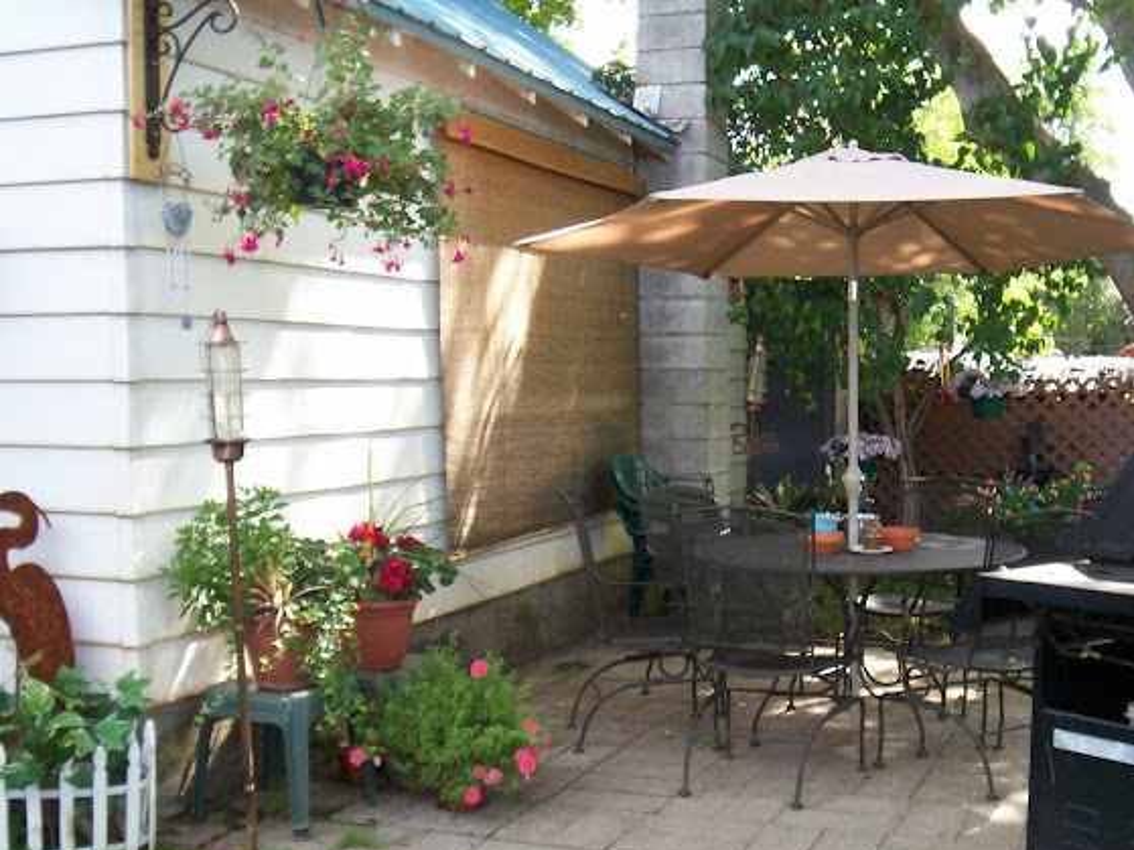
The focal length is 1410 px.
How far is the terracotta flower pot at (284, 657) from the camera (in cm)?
458.8
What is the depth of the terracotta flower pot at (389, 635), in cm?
499.2
